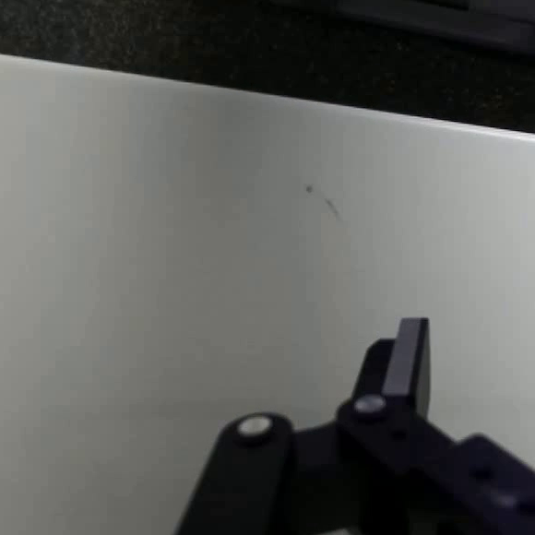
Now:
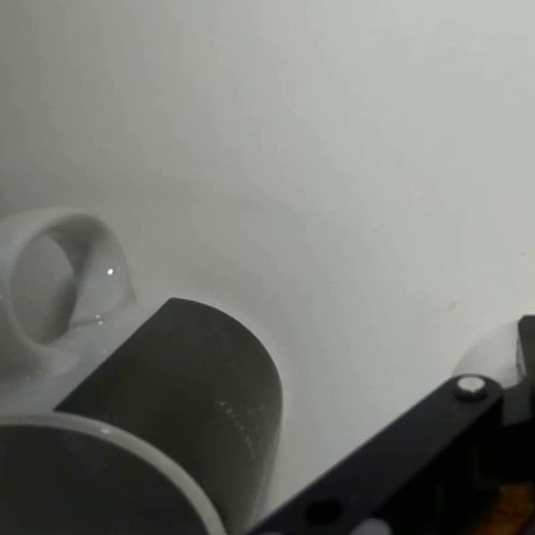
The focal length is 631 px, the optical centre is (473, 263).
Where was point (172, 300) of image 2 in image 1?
hidden
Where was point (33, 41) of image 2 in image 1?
[370, 303]
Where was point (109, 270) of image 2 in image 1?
hidden
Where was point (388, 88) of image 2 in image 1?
out of view
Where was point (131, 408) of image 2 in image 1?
out of view
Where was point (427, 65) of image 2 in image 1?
out of view
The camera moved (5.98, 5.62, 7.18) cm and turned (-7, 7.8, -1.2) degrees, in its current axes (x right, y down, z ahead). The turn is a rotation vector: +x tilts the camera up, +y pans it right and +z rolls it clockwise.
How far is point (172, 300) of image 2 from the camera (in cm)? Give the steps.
Match in image 1: hidden, so can't triangulate
Depth by eye ≈ 23.1 cm
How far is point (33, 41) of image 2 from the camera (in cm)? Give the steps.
Match in image 1: (370, 303)
Lens distortion: small
With the camera's turn undone = (370, 303) rotated by (7, -7.8, 1.2) degrees = (279, 223)
Disparity in x = 279 - 33 = 246 px
Pixels from centre = 279 - 473 = -194 px
Depth = (focal length × move right - pixels from centre × move ahead) / disparity = (631 × 5.98 - (-194) × 7.18) / 246 = (3773.38 - (-1392.92)) / 246 = 5166.3 / 246 = 21.0 cm
